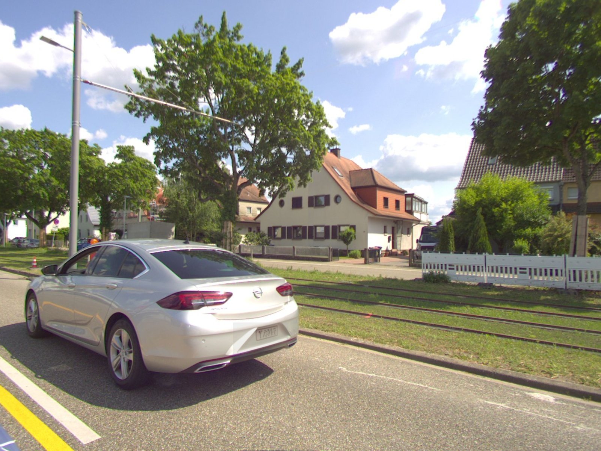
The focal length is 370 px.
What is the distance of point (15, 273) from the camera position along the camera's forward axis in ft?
52.1

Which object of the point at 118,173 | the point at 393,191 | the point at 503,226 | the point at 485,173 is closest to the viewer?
the point at 503,226

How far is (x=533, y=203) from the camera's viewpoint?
2493cm

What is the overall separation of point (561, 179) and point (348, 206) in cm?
1507

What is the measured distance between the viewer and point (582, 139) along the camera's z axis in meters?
14.4

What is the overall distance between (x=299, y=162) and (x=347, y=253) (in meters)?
9.13

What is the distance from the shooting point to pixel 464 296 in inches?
437

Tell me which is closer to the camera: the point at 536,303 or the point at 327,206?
the point at 536,303

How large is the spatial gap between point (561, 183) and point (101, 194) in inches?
1368

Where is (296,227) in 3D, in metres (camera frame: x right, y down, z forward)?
(-0.45, 0.16, 36.30)

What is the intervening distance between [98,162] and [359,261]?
23.2 m

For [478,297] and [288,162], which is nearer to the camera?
[478,297]

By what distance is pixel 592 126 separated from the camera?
12319 millimetres

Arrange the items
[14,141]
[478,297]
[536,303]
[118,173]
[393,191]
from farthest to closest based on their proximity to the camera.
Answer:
[14,141], [393,191], [118,173], [478,297], [536,303]

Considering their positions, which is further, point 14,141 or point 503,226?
point 14,141

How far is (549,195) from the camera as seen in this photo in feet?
86.5

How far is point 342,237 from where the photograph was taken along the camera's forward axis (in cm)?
3122

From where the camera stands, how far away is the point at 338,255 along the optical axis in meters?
31.7

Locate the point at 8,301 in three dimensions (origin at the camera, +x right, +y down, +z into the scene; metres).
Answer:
(-7.00, 1.77, 8.52)

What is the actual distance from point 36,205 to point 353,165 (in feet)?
116

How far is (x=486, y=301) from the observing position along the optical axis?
10.4m

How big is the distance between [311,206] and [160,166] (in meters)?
15.1

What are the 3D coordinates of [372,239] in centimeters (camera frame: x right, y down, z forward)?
(598, 119, 3220)
